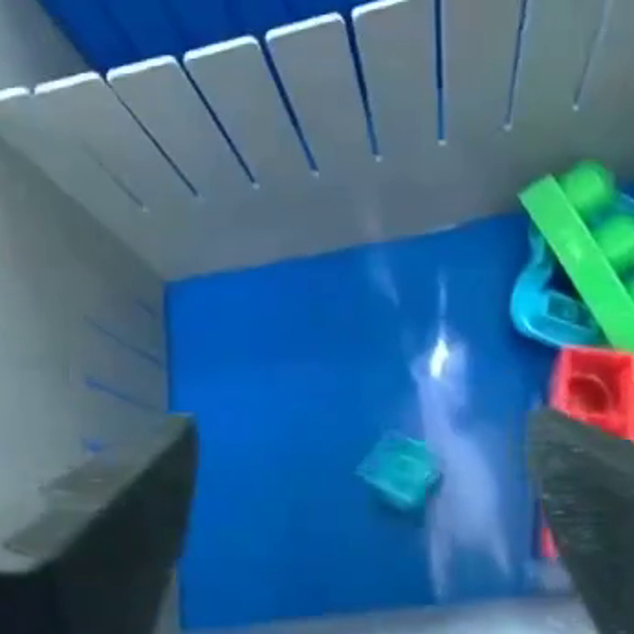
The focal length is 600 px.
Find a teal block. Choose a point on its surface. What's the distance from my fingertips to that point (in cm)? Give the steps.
Where the fingertips would meet: at (367, 438), depth ≈ 11.0 cm
Teal block: at (400, 473), depth ≈ 31.7 cm
Forward = object depth − fingertip depth = 31.7 − 11.0 = 20.7 cm
Right of the fingertips ≈ 3.7 cm
Down from the fingertips ≈ 5.5 cm
Total distance = √(forward² + right² + down²) = √(20.7² + 3.7² + 5.5²) = 21.7 cm
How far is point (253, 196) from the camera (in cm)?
31.8
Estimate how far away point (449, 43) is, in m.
0.24
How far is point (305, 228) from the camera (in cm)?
35.1
